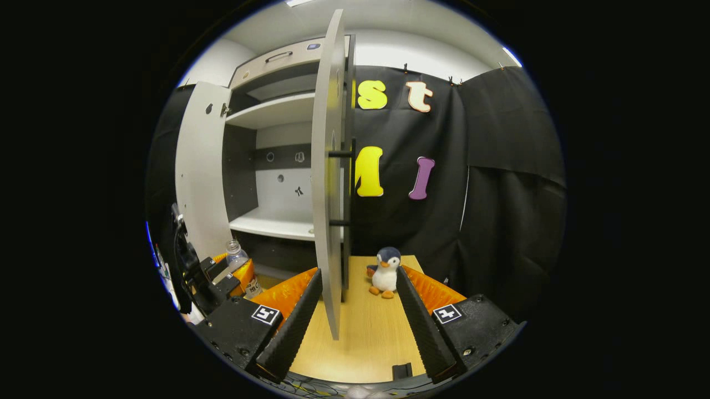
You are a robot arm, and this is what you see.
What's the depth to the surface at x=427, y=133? ~99.6 centimeters
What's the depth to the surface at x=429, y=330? ~6.6 centimeters
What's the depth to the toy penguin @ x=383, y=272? ~71.5 centimeters
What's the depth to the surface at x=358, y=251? ~124.1 centimeters
